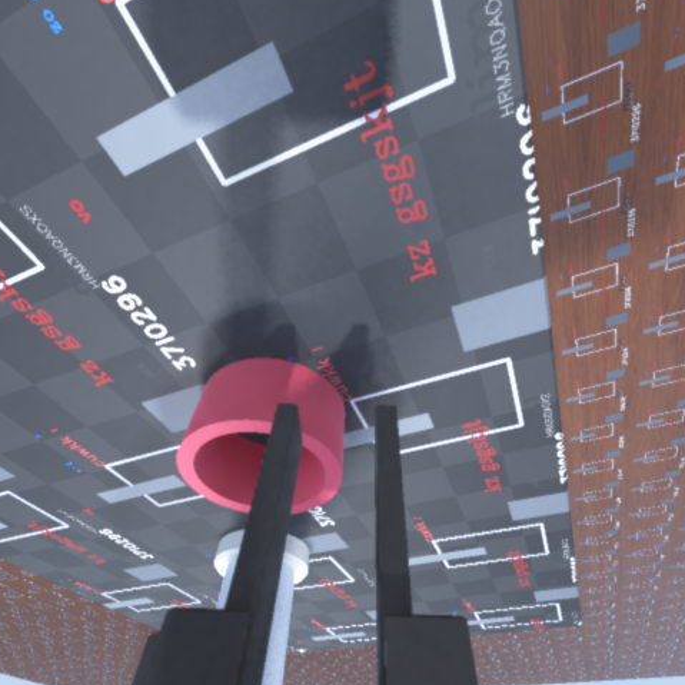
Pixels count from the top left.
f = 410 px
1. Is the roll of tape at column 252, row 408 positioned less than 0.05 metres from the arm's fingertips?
nope
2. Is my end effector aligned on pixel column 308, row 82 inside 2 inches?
nope
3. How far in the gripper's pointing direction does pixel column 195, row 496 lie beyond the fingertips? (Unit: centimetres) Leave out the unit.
9.4
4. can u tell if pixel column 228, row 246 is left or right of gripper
left
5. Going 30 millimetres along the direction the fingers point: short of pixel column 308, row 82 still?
yep
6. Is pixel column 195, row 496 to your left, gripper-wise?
yep
